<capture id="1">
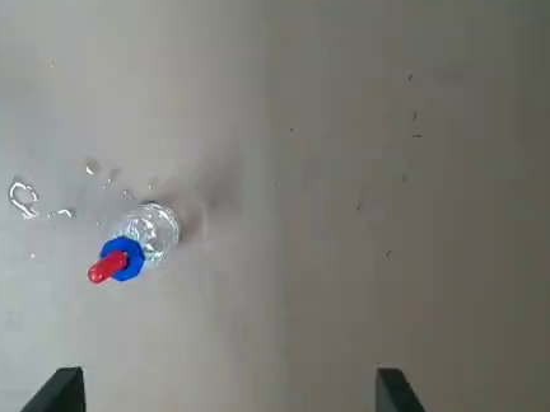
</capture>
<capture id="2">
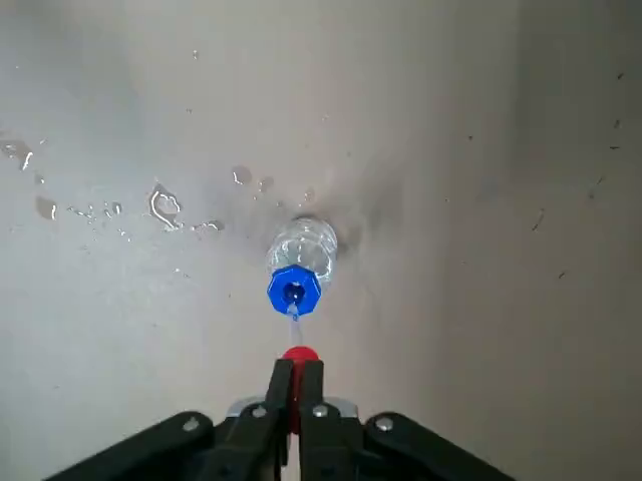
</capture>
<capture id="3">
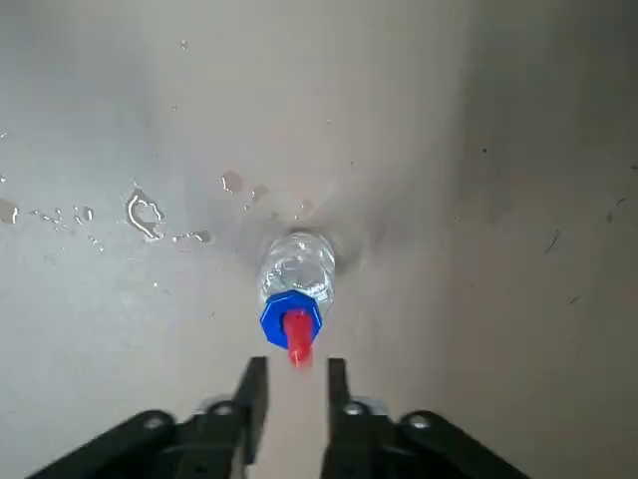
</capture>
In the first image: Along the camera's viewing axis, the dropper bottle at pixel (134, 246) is thirty-nine centimetres out.
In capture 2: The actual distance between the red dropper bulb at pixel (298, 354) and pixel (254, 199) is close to twenty-two centimetres.
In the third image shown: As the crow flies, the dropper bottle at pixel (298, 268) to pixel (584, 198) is twenty-four centimetres.
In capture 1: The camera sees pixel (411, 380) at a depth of fifty-two centimetres.
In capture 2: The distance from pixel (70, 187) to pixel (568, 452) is fifty-seven centimetres.
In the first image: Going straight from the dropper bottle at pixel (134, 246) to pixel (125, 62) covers nineteen centimetres.
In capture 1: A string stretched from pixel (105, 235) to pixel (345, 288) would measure twenty-five centimetres.
